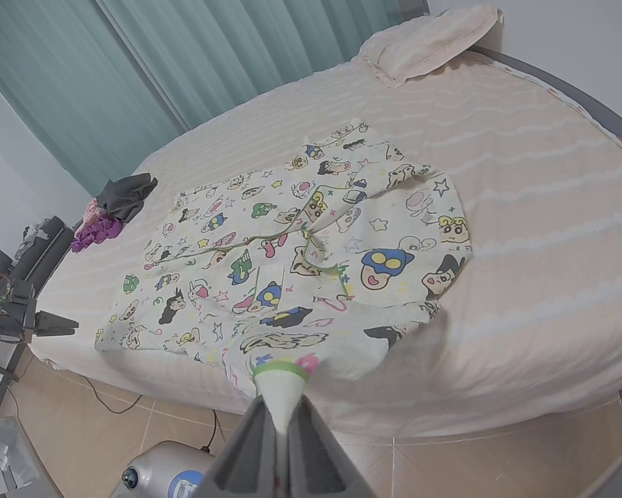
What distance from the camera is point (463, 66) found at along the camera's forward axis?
0.61m

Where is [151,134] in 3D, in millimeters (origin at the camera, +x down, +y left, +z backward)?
(-933, 1232, -1646)

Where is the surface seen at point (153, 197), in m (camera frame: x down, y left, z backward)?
(-0.195, 0.560, -0.787)

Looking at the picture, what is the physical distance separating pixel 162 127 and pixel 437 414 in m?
2.19

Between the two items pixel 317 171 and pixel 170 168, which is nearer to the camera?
pixel 317 171

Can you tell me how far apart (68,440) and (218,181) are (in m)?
1.37

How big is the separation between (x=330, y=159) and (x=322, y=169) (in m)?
0.03

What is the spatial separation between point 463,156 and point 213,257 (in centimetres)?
42.9

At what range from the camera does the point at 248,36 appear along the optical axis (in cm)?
125.1

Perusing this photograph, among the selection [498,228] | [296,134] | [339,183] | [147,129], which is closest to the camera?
[498,228]

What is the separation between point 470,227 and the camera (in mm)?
268

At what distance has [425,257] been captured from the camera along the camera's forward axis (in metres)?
0.25

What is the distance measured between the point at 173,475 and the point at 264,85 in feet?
6.30

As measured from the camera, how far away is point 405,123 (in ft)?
1.58

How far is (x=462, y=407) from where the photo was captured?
23.1 cm

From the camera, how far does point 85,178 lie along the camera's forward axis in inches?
72.72

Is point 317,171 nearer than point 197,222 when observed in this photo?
Yes

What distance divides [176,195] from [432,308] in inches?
28.17

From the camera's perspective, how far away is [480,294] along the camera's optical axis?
0.719ft

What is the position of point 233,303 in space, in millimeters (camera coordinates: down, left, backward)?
(71, 100, -309)

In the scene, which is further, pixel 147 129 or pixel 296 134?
pixel 147 129

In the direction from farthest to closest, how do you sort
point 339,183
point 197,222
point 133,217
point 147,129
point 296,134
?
point 147,129, point 133,217, point 296,134, point 197,222, point 339,183

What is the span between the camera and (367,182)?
360 mm
